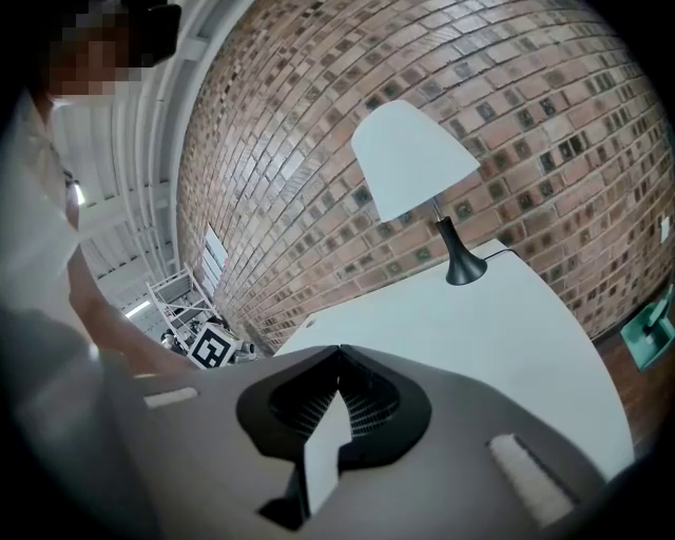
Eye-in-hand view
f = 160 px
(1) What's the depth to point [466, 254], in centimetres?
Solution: 27.8 centimetres
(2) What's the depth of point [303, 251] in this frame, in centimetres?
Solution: 64.0 centimetres
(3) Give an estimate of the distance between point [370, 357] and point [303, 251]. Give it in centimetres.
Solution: 59.0 centimetres
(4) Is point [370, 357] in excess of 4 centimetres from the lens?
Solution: yes
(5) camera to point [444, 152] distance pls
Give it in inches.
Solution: 6.7 inches
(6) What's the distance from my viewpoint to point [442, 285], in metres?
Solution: 0.329 metres
